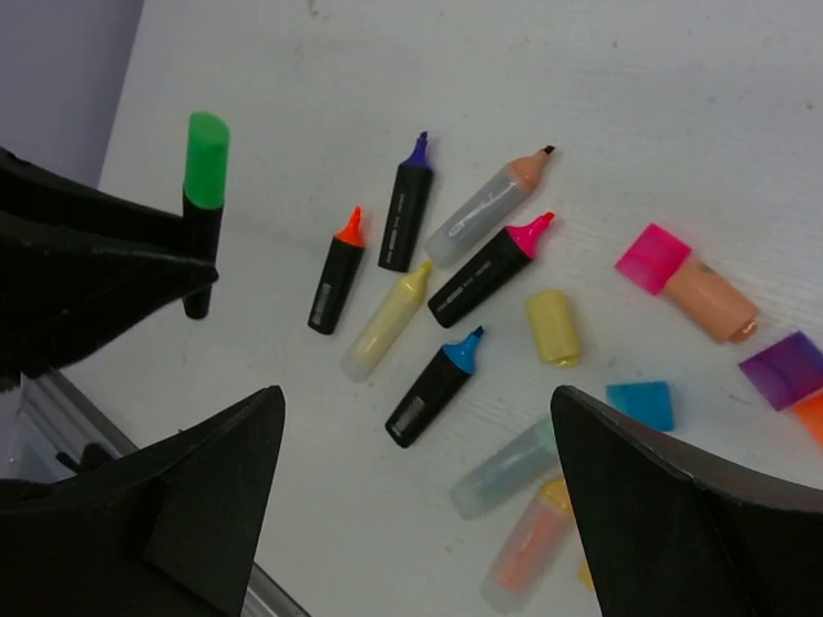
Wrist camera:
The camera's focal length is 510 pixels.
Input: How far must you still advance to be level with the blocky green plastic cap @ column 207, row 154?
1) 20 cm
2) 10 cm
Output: 2
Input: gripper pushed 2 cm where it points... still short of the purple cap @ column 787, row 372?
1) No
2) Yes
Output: 2
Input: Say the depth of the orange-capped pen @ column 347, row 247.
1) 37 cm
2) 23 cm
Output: 1
